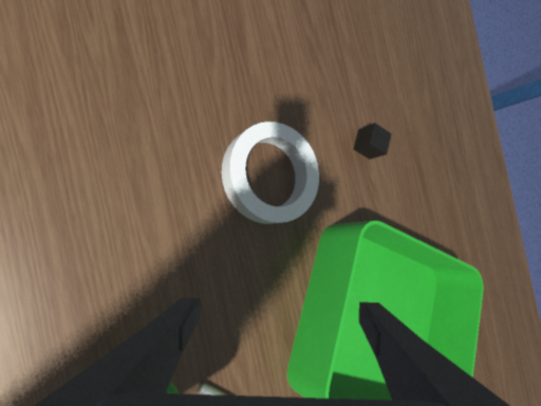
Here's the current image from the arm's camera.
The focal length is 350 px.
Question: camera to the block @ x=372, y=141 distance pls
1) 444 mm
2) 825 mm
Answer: 1

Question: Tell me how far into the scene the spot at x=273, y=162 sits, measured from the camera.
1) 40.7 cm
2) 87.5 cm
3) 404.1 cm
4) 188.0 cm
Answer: 1

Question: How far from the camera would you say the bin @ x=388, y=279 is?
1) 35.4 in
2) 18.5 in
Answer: 2

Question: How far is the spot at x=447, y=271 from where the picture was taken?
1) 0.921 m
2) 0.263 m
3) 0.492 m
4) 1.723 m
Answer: 3

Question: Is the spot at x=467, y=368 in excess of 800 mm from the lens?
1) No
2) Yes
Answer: 1

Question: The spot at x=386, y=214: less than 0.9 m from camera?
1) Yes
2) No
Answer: 1

